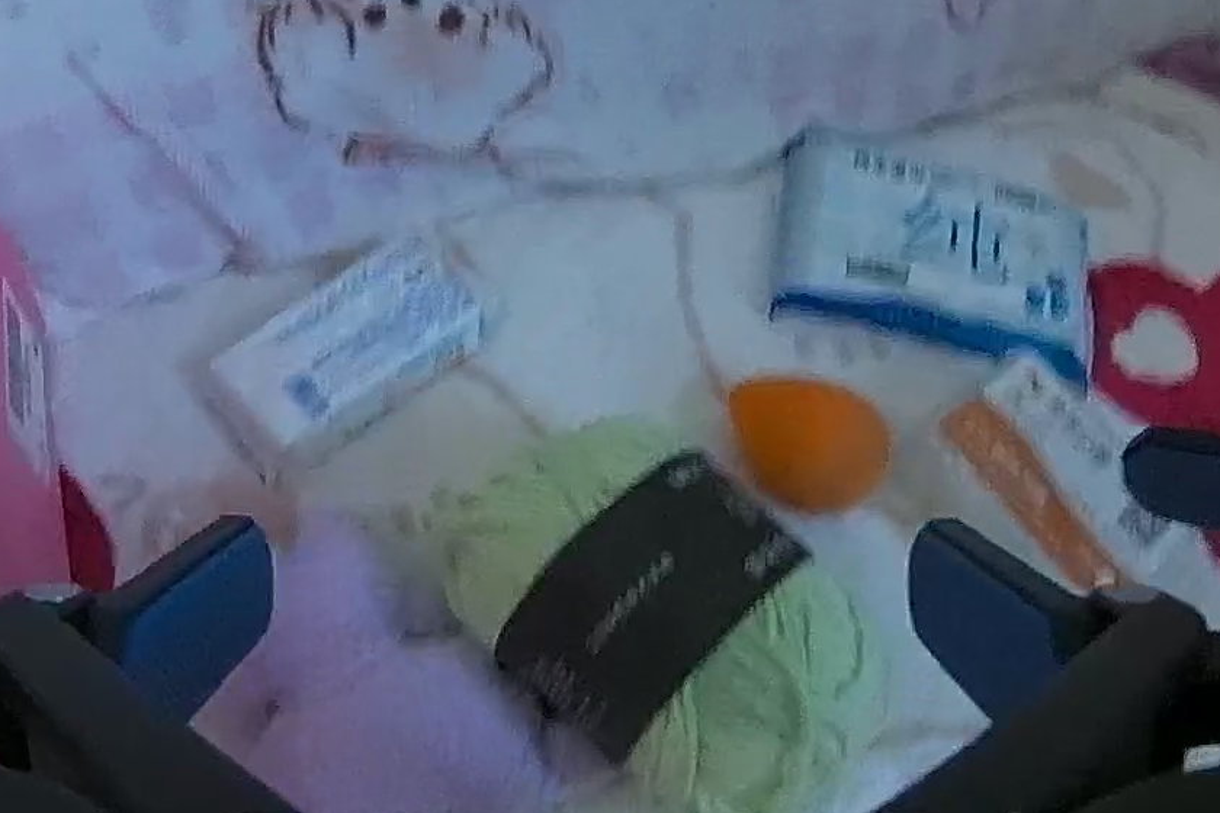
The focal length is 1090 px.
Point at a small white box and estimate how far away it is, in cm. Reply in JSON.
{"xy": [359, 363], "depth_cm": 33.1}
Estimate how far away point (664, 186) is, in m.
0.387
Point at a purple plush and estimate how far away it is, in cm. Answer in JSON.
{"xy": [366, 690], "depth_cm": 26.1}
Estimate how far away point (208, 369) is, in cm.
34.6
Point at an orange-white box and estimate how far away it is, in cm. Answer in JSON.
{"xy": [1049, 472], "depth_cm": 31.2}
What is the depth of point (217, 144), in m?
0.337
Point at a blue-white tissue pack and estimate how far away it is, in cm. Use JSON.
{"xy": [933, 269], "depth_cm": 36.9}
